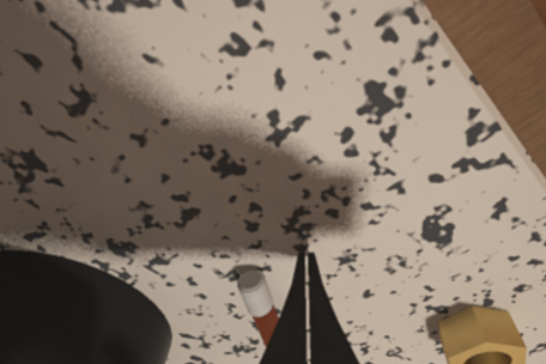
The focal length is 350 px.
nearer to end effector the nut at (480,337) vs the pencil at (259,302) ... the pencil
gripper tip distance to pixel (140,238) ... 0.05 metres
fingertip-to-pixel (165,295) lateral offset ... 0.05 metres left
